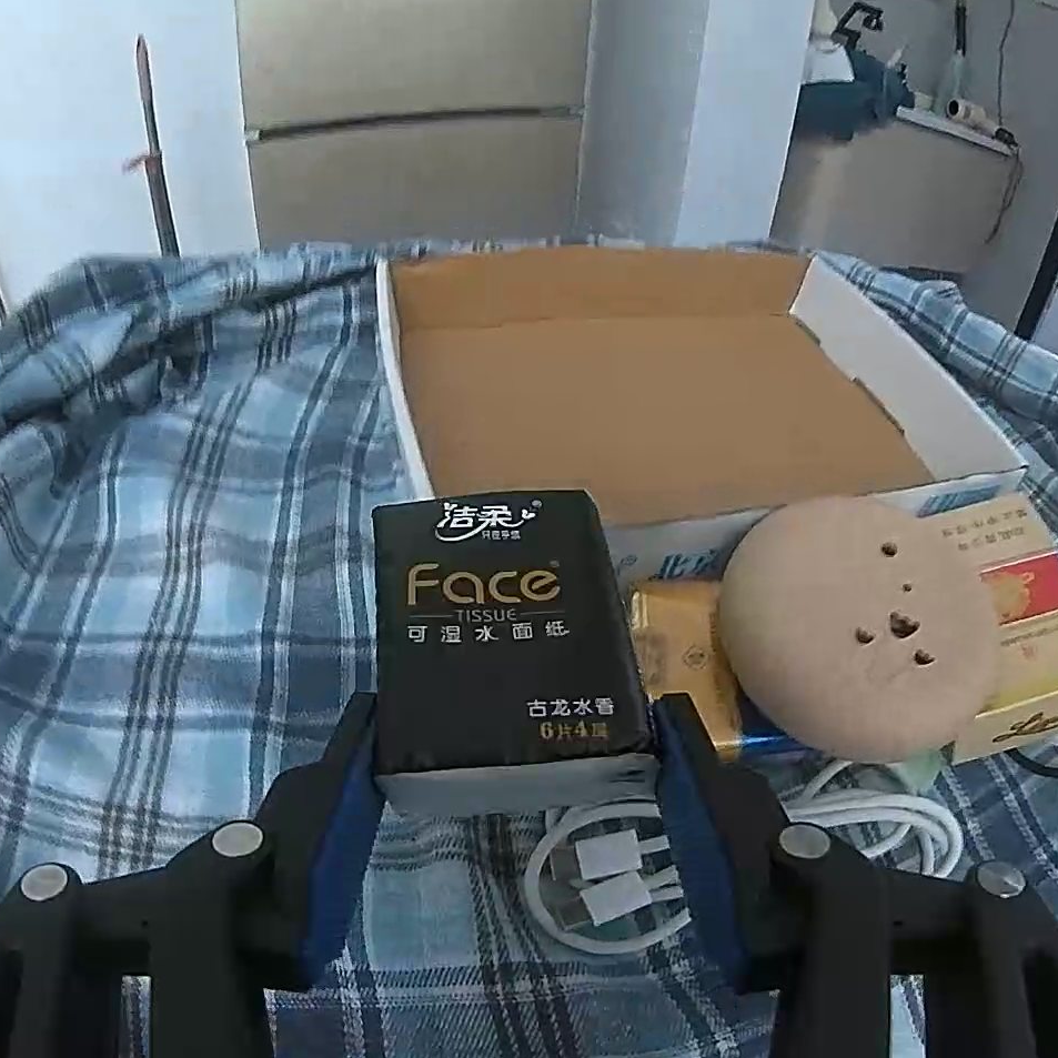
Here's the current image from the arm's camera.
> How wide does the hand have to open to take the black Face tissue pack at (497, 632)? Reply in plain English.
I'd say 0.046 metres.
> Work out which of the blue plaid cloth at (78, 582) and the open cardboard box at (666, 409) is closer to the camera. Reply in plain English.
The blue plaid cloth sits closer.
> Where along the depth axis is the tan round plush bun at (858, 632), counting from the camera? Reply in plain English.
About 0.161 metres from the camera.
